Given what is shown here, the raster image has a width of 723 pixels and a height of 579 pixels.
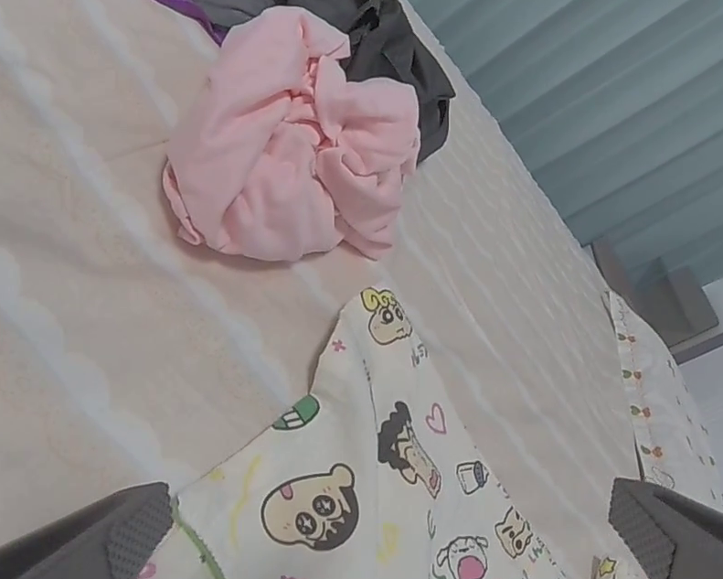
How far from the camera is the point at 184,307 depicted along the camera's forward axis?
0.726 ft

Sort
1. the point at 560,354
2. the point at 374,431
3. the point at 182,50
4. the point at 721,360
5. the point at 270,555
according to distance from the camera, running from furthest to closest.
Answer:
the point at 721,360 → the point at 560,354 → the point at 182,50 → the point at 374,431 → the point at 270,555

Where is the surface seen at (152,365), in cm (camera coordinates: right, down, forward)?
(-9.1, 3.4, 19.6)

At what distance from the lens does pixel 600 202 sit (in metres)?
1.423

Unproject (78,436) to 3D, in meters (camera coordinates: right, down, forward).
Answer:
(-0.107, 0.056, 0.161)

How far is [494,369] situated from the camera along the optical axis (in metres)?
0.449

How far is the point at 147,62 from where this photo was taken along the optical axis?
0.272 meters

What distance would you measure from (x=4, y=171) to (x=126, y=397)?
0.368 feet

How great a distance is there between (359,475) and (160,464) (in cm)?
9.5

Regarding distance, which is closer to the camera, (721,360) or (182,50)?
(182,50)

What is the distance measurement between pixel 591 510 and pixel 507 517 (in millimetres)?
227

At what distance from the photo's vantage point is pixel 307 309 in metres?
0.286

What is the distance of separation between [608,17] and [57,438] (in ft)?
4.892

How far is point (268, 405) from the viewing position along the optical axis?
9.18 inches

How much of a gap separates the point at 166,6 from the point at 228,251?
8.73 inches

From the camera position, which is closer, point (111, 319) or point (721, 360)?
point (111, 319)

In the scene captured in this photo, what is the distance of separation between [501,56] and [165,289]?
4.414 feet

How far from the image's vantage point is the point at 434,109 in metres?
0.468

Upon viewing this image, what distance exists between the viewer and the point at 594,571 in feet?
1.376

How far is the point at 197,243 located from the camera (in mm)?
232

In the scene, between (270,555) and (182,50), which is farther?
(182,50)

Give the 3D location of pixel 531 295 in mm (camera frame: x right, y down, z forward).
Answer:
(244, 11, 655)

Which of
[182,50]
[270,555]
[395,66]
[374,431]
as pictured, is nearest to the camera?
[270,555]
